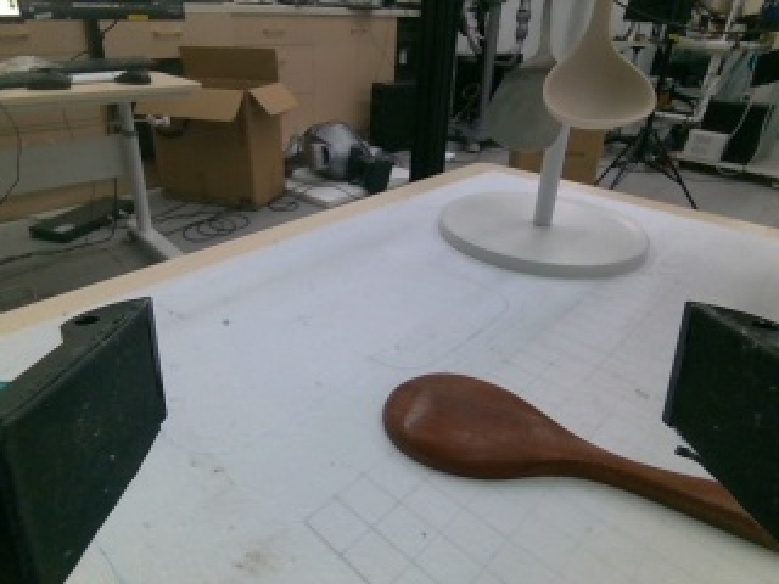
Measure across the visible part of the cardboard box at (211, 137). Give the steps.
Physical span: about 68.0 cm
Edges: (203, 199), (225, 47)
Apparent span = sqrt((225 - 203)^2 + (199 - 47)^2) = 154 px
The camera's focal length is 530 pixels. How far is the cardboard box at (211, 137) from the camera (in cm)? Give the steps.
Depth = focal length * physical span / apparent span = 530 * 68.0 / 154 = 234.0 cm
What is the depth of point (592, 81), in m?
0.42
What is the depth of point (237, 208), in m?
2.42
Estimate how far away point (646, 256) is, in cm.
50.0
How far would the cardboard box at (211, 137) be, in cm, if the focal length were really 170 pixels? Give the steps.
Depth = focal length * physical span / apparent span = 170 * 68.0 / 154 = 75.1 cm
